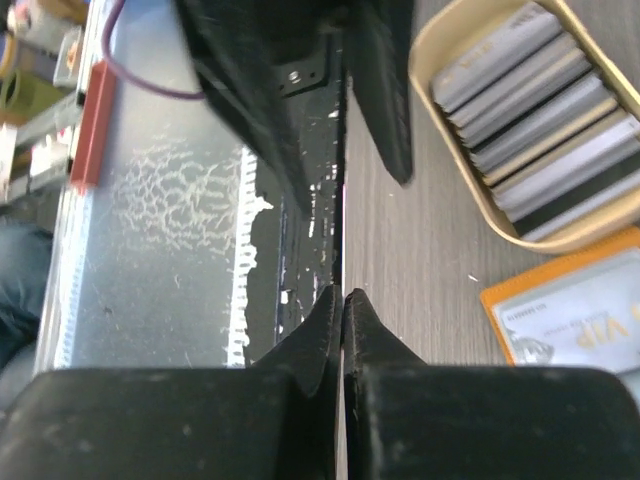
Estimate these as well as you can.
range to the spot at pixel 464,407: 0.031 meters.
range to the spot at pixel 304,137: 0.430 meters.
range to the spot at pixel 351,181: 0.385 meters.
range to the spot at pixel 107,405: 0.033 meters.
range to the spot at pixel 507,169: 0.267 meters.
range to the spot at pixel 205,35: 0.164 meters.
